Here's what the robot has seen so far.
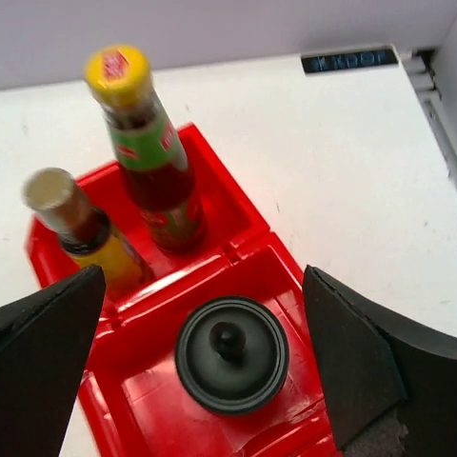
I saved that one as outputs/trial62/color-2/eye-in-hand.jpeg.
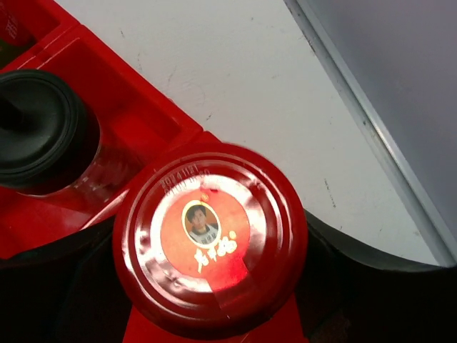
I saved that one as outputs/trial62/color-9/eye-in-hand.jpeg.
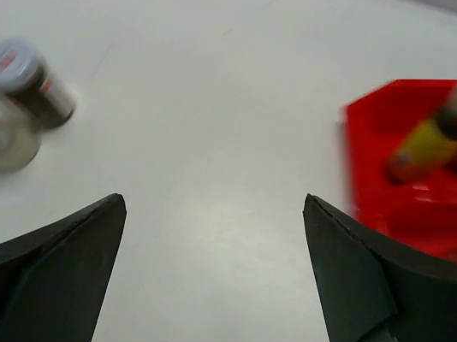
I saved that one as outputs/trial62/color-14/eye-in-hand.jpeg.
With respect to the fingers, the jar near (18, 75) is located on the left.
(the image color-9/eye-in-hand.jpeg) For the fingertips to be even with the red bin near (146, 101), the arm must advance 6.9 cm.
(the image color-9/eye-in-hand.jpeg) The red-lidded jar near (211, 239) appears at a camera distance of 8.5 cm.
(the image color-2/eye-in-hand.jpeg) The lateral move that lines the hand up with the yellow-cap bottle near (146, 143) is 3.4 cm to the left.
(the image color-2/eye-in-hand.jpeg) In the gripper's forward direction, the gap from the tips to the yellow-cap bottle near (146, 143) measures 8.9 cm.
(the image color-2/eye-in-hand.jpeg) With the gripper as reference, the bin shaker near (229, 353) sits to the right.
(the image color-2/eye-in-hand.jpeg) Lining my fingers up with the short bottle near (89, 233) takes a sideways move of 7.4 cm to the left.
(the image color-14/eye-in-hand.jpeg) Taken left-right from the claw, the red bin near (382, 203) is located 15.0 cm to the right.
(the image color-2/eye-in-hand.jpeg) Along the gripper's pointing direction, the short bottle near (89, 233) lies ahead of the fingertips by 6.4 cm.
